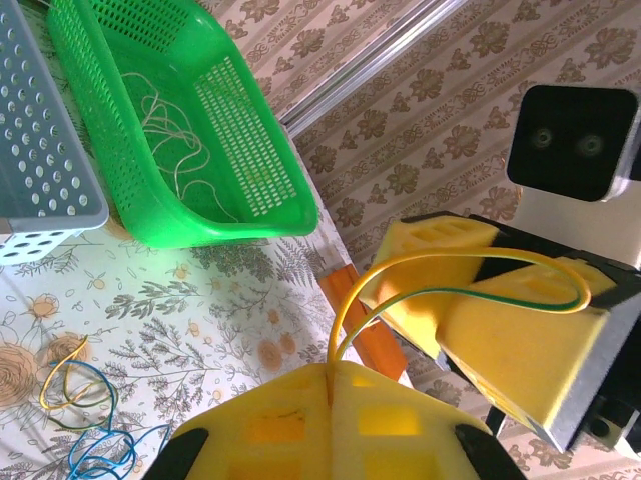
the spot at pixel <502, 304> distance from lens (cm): 9.4
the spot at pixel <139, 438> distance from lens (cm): 29.5
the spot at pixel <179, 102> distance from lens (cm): 55.8
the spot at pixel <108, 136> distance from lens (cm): 36.1
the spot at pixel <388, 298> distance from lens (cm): 12.0
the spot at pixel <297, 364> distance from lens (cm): 49.1
